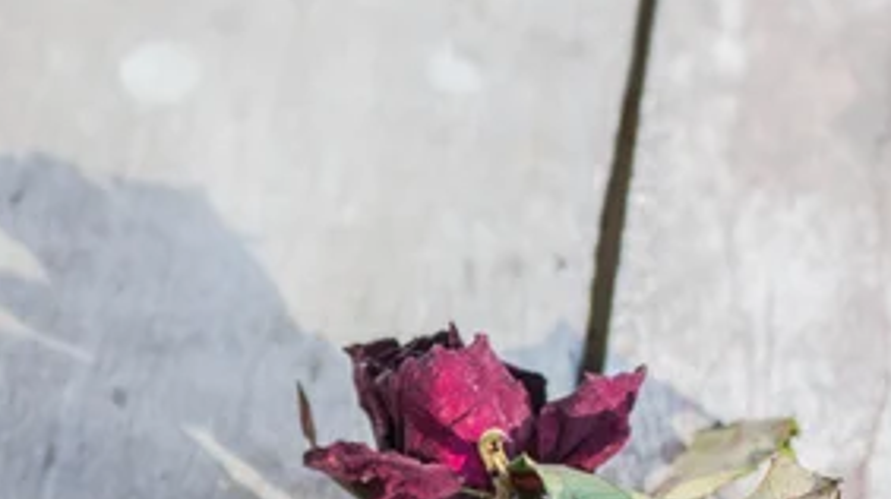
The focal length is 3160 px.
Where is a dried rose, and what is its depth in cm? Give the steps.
Location: (462, 427)
Edges: (308, 456), (633, 402)
Apparent size = sqrt((633 - 308)^2 + (456 - 402)^2) = 329 px
True size ≈ 4.5 cm
Distance from the camera = focal length * true size / apparent size = 3160 * 4.5 / 329 = 43.2 cm
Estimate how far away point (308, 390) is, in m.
0.518
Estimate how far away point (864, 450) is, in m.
0.516
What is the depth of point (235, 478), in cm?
51.0
